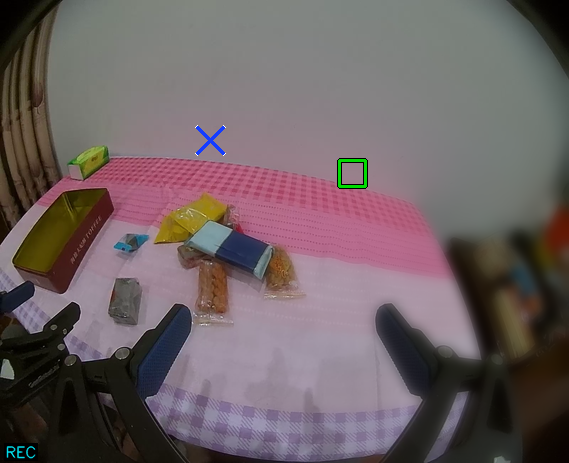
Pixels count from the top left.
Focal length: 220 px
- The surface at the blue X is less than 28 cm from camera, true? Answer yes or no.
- No
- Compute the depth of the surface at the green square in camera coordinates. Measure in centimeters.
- 55.1 cm
